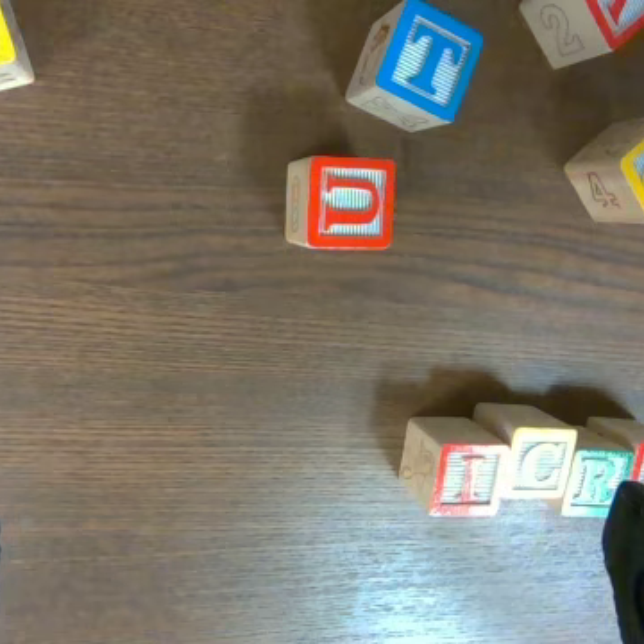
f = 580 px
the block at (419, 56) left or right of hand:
right
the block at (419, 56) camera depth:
0.188m
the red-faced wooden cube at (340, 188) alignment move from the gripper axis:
0.019m to the right / 0.028m up
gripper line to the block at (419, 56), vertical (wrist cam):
0.067m up
